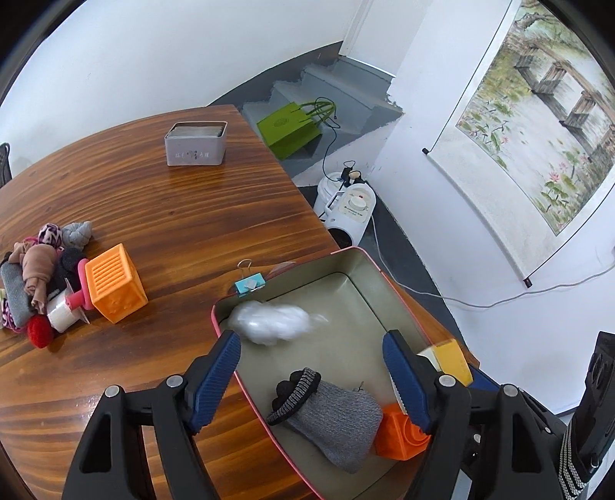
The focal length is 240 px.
Which of pixel (237, 287) and pixel (409, 123) is the camera farther from?
Answer: Pixel (409, 123).
Could you estimate how far pixel (230, 150) is from the camera?
Answer: 41.0 centimeters.
Estimate the distance from the camera to pixel (400, 220).
Answer: 125.5 centimeters.
Range to pixel (189, 314)?
Answer: 22.8 centimeters.
Guess how far pixel (135, 250) is from the lens.
Answer: 24.6 centimeters.
what is distance of pixel (442, 215) to the camera
Answer: 99.2 centimeters.
Distance from pixel (230, 150) to pixel (237, 287)?
Answer: 34.5 centimeters.
